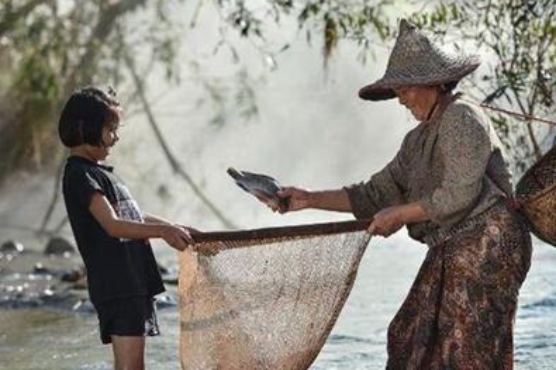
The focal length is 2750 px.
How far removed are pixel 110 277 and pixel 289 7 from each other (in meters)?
11.5

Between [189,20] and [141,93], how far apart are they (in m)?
1.87

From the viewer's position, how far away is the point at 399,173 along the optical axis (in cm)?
1154

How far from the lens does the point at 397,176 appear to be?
1156 centimetres

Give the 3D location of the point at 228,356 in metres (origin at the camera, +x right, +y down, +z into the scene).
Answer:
(-0.20, 0.71, 11.32)

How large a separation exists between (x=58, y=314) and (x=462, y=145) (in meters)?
8.71

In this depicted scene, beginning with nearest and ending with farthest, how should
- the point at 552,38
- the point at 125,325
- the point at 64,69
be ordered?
the point at 125,325 < the point at 552,38 < the point at 64,69

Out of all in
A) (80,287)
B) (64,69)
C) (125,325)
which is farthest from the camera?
(64,69)

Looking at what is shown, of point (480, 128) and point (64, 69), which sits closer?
point (480, 128)

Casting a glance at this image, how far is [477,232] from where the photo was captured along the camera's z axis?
427 inches

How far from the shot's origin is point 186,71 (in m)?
32.8

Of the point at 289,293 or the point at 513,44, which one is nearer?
the point at 289,293

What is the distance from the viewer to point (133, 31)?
103 ft

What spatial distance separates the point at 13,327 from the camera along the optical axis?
18.1 meters

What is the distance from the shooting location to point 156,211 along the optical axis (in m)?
33.1

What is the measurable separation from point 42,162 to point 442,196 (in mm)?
22447

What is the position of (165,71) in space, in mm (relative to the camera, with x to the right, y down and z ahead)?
(-1317, -1334, 32185)

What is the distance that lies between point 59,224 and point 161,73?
2379mm

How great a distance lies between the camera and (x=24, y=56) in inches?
1170

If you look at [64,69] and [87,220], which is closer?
[87,220]

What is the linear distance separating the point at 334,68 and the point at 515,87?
1780 centimetres

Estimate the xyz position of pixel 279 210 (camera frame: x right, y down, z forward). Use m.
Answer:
(0.01, 0.11, 11.54)

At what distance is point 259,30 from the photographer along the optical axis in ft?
70.6
